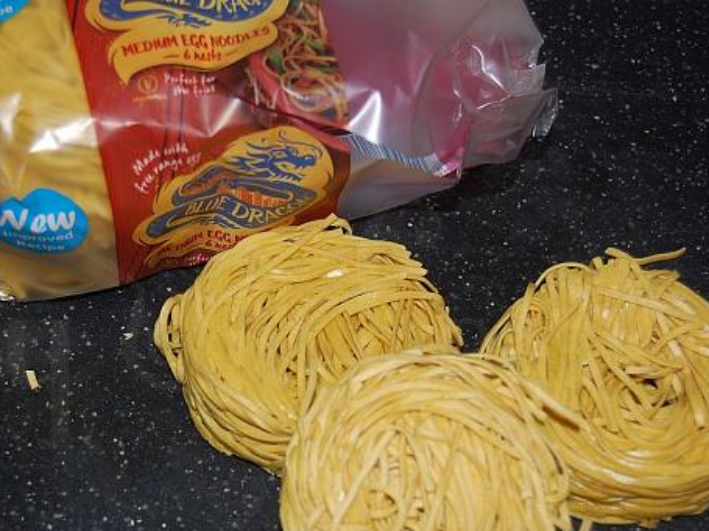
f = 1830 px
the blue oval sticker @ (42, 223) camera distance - 62 cm.
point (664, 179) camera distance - 73 cm.
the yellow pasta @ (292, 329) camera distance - 62 cm.
